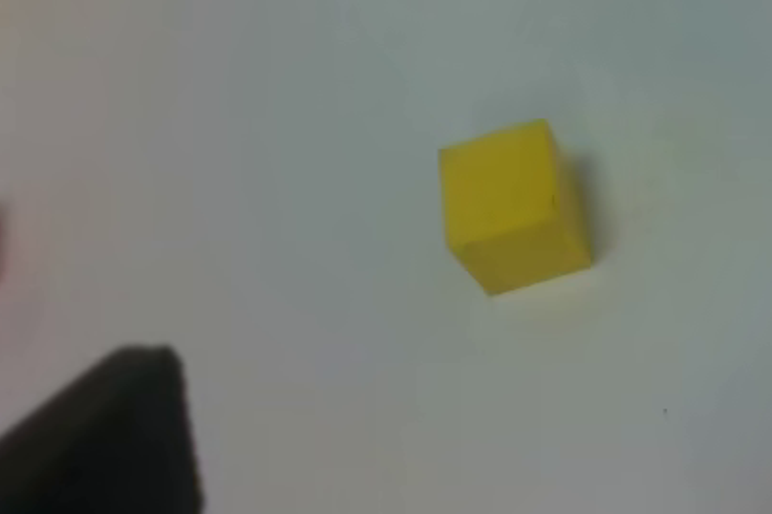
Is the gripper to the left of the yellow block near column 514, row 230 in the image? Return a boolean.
False
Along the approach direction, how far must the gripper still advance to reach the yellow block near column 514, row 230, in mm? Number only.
239
